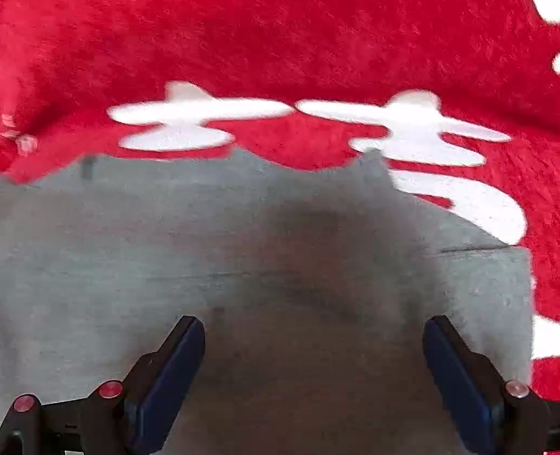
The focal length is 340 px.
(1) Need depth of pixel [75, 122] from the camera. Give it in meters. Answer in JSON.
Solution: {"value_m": 0.305}
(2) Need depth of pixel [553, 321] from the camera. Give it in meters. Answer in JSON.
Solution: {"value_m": 0.134}
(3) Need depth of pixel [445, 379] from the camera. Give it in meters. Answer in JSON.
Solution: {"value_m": 0.084}
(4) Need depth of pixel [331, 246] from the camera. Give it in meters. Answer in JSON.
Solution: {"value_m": 0.159}
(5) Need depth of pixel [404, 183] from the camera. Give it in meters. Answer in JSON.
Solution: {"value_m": 0.207}
